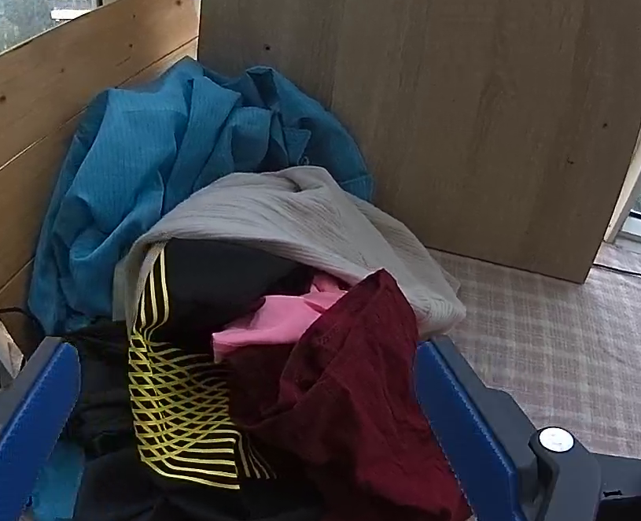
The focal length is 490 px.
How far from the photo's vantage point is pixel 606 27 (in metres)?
0.416

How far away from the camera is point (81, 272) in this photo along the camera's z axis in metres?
0.368

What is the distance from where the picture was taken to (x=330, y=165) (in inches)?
21.18

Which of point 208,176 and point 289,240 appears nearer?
point 289,240

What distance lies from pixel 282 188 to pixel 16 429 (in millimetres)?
397

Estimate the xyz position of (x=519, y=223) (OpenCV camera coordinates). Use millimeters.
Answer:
(244, -39, 555)

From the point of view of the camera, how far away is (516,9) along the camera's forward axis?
431 millimetres

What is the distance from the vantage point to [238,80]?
0.506 m

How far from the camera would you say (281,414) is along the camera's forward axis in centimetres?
25.2

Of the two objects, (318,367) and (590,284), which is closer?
(318,367)

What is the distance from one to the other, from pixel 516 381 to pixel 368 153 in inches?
11.87

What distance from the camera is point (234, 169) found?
1.666 feet

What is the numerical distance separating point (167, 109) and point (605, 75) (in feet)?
1.532

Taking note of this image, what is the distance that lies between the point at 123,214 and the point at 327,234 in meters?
0.176

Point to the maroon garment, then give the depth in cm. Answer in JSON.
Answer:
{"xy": [356, 406], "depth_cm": 27.2}

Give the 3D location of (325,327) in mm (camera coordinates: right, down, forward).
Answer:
(3, 38, 275)

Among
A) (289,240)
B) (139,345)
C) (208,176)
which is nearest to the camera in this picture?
(139,345)

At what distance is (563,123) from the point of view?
1.586 feet
